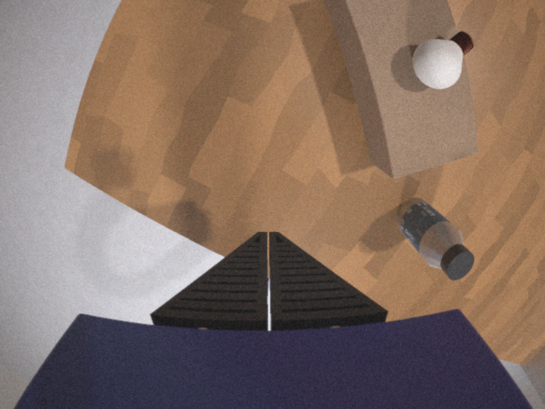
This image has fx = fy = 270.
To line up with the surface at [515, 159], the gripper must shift right.
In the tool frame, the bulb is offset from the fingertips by 116mm right, 110mm up and 40mm forward.
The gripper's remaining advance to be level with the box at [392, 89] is 79mm.
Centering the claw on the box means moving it 97mm right and 89mm up.
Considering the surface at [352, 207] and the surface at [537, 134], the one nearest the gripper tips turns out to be the surface at [352, 207].
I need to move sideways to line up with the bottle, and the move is 150mm right.
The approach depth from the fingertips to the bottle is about 67mm.
